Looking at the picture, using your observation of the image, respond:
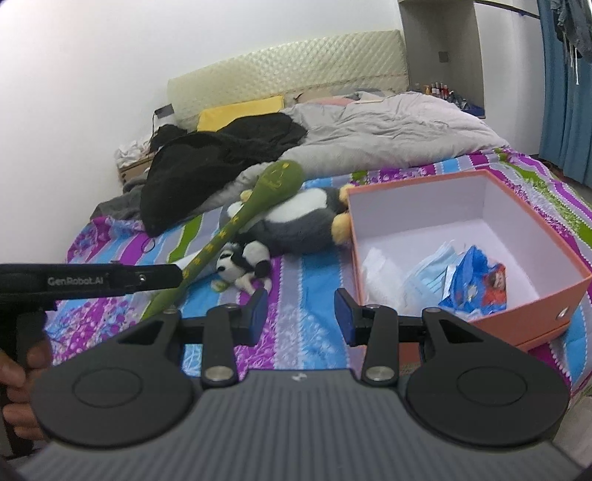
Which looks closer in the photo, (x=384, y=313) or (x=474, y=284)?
(x=384, y=313)

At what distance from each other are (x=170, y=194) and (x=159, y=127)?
161.3cm

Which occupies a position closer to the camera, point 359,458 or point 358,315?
point 359,458

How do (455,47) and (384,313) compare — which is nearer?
(384,313)

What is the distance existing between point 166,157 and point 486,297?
927 millimetres

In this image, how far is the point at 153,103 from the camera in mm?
1893

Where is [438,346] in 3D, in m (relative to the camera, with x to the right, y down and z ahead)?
(0.037, 0.032, 0.063)

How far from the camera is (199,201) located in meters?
0.78

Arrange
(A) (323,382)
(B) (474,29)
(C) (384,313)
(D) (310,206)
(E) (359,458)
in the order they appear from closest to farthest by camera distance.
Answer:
(E) (359,458)
(A) (323,382)
(C) (384,313)
(D) (310,206)
(B) (474,29)

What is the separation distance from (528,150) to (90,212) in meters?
3.38

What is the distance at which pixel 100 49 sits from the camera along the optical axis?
1.33 m

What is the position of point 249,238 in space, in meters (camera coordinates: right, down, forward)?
(-0.104, 0.020, 0.559)

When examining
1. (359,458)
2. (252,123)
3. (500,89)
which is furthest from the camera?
(500,89)

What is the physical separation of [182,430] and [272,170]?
559 millimetres

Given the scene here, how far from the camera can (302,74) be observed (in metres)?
1.77

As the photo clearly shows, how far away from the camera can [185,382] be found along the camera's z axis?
0.163 ft

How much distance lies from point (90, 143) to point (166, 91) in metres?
0.76

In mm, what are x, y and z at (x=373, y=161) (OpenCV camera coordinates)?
(206, -192, 748)

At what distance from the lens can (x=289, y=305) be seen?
1.493 feet

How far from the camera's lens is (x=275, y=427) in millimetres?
41

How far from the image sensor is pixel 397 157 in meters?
0.75

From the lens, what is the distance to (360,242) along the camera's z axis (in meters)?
0.56

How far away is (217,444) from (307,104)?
129.7 centimetres
